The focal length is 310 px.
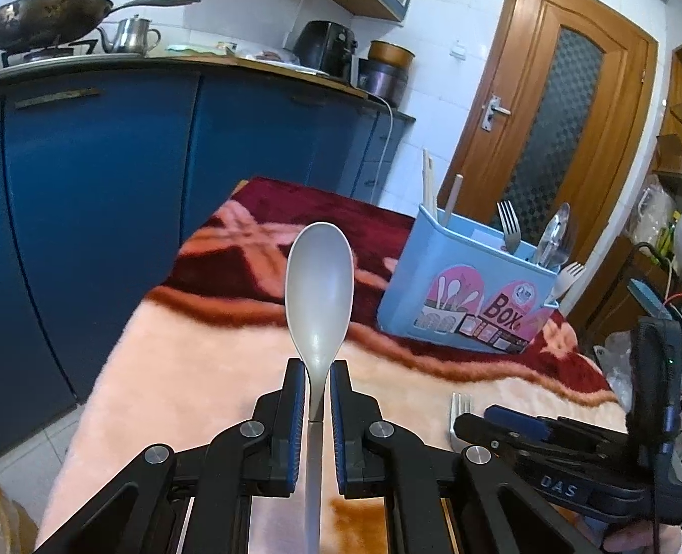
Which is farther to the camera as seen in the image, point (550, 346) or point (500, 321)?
point (550, 346)

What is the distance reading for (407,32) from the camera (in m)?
1.26

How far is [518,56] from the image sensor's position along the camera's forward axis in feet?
3.25

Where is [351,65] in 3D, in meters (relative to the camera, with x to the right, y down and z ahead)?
(0.054, -0.825, 1.017)

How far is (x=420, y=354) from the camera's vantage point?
0.854 feet

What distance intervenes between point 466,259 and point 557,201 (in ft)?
4.62

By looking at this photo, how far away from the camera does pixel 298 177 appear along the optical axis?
95.4 cm

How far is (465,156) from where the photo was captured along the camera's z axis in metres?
1.32

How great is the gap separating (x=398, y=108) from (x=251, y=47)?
0.82 m

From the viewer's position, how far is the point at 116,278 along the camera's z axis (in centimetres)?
53.9

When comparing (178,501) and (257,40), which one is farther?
(257,40)

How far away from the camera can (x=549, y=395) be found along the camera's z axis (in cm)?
26.2

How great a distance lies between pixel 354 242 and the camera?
0.40 metres

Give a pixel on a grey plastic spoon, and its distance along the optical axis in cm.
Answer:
[320, 290], 12.6 cm

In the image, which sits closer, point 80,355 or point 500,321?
point 500,321

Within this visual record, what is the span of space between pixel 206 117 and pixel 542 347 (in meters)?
0.73

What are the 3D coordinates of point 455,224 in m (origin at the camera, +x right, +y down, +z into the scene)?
(0.111, -0.051, 0.285)

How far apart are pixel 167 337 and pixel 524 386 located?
1.062 feet

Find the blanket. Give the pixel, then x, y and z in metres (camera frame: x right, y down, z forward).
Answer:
[206,376], at (-0.085, 0.064, 0.179)
